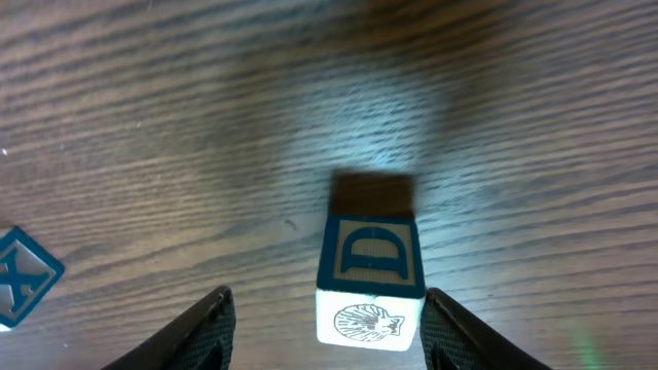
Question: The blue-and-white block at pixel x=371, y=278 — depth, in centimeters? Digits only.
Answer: 9.2

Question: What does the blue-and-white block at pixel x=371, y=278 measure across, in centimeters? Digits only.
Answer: 2.9

